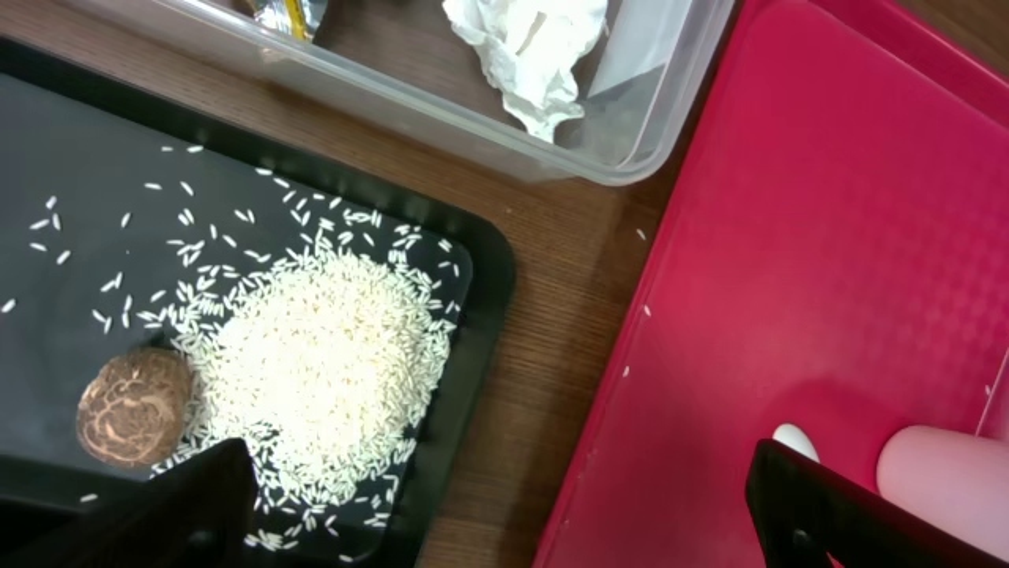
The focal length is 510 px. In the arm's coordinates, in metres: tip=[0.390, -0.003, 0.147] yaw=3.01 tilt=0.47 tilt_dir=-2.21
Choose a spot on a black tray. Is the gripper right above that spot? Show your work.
Black tray: at (51, 472)
Going straight down, the gripper lands at: (426, 338)
Offset right in the picture ~ -0.155 m
Offset up in the picture ~ -0.053 m
Picture right, in the arm's axes = (cos(yaw), sin(yaw)) = (cos(3.01), sin(3.01)) = (-0.991, 0.131)
Picture up, in the arm's axes = (-sin(yaw), cos(yaw)) = (-0.131, -0.991)
Move = offset right * picture right + offset up * picture up = -0.155 * (-0.991, 0.131) + (-0.053) * (-0.131, -0.991) = (0.161, 0.032) m
New position = tip + move = (0.390, -0.003) + (0.161, 0.032) = (0.551, 0.029) m
Distance to move = sqrt(0.161**2 + 0.032**2) = 0.164 m
Lined up (within 0.02 m)? 0.164 >= 0.02, so no
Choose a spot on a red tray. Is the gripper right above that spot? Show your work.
Red tray: at (825, 291)
Going straight down, the gripper lands at: (426, 338)
Offset right in the picture ~ 0.235 m
Offset up in the picture ~ 0.021 m
Picture right, in the arm's axes = (cos(yaw), sin(yaw)) = (cos(3.01), sin(3.01)) = (-0.991, 0.131)
Picture up, in the arm's axes = (-sin(yaw), cos(yaw)) = (-0.131, -0.991)
Move = offset right * picture right + offset up * picture up = 0.235 * (-0.991, 0.131) + 0.021 * (-0.131, -0.991) = (-0.236, 0.010) m
New position = tip + move = (0.390, -0.003) + (-0.236, 0.010) = (0.154, 0.007) m
Distance to move = sqrt((-0.236)**2 + 0.010**2) = 0.236 m
Lined up (within 0.02 m)? 0.236 >= 0.02, so no
